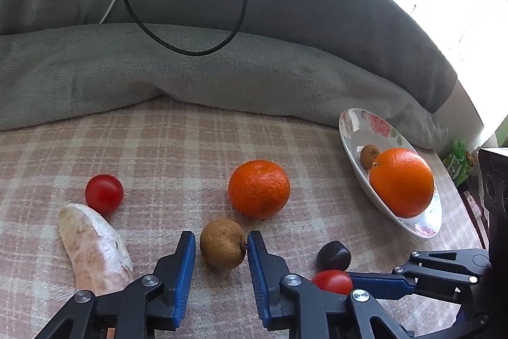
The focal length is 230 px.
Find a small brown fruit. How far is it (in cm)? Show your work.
Location: (222, 248)
Edge pixels: (223, 217), (223, 270)
Size in the image = 270 - 217 = 53 px
Physical size ≈ 2.9 cm
Depth = focal length · physical size / size in the image = 230 · 2.9 / 53 = 12.6 cm
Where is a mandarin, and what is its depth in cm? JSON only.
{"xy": [259, 189], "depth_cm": 13.5}
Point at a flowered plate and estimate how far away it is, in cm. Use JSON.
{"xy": [355, 126], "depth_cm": 23.0}
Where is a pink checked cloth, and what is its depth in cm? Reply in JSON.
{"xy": [160, 155], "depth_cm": 16.8}
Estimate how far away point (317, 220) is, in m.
0.169
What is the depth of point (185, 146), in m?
0.180
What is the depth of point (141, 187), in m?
0.149
